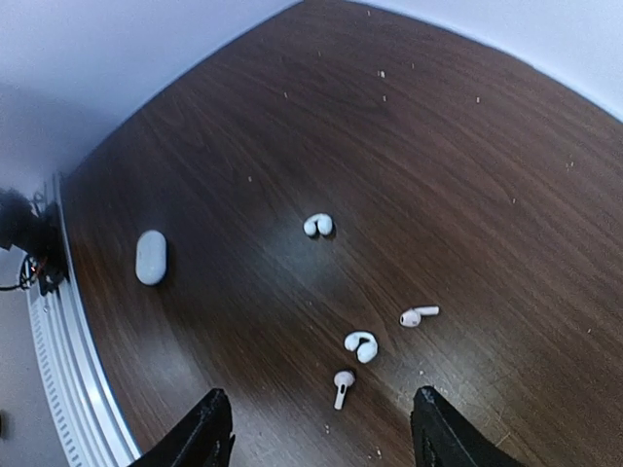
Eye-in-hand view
Q1. How far off is the spot at pixel (472, 150) from whoever took this picture?
A1. Approx. 0.331 meters

Q2. Is the separation between the spot at pixel (382, 22) and the camera under 0.3 meters?
A2. Nope

Q3. What's the straight distance from the spot at pixel (353, 77) over to the spot at pixel (348, 380)?
A3. Approx. 0.388 meters

Q4. Which is more close to camera, the spot at pixel (268, 139) or the spot at pixel (348, 380)?
A4. The spot at pixel (348, 380)

Q5. What's the distance from my viewpoint to the spot at pixel (150, 63)?
A5. Approx. 0.567 meters

Q6. Say how far the spot at pixel (268, 139) is from the spot at pixel (382, 22).
A6. Approx. 0.320 meters

Q7. Quick one: depth of the spot at pixel (353, 77)?
A7. Approx. 0.433 meters

Q8. Is the spot at pixel (558, 254) more distant from the camera than 0.1 meters?
A8. Yep

